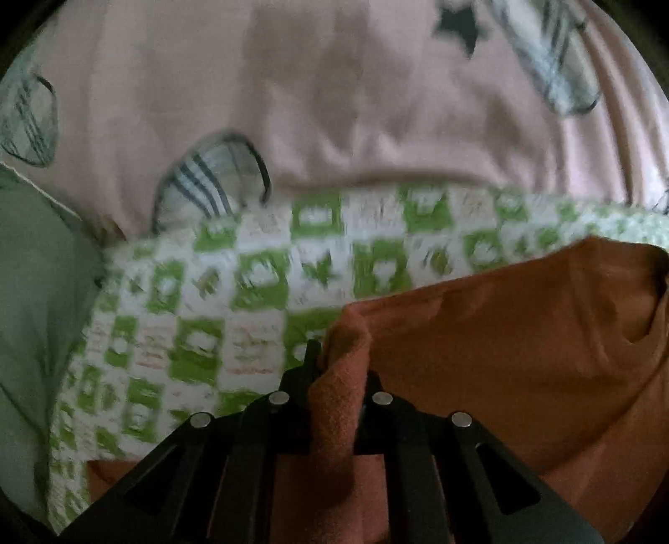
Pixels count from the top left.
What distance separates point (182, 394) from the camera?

13.0 cm

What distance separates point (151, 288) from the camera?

17.6 cm

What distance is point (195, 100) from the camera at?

12.2 cm

